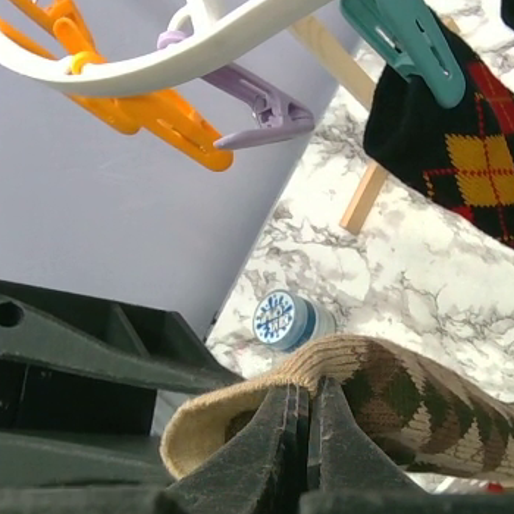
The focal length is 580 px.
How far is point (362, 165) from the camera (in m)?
0.71
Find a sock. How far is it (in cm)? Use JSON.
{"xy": [482, 159], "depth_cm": 24.5}
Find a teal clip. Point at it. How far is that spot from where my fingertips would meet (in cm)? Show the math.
Where the fingertips would meet: pixel (312, 392), depth: about 14.9 cm
Teal clip: pixel (394, 19), depth: about 19.2 cm
Ahead = object depth - fingertip depth = 19.2 - 14.9 = 4.3 cm
Right of the fingertips: about 2.6 cm
Down from the fingertips: about -11.9 cm
Straight-line distance = sqrt(ahead^2 + right^2 + down^2) = sqrt(4.3^2 + 2.6^2 + (-11.9)^2) = 12.9 cm
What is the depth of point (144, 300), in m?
0.76
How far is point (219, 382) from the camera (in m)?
0.17
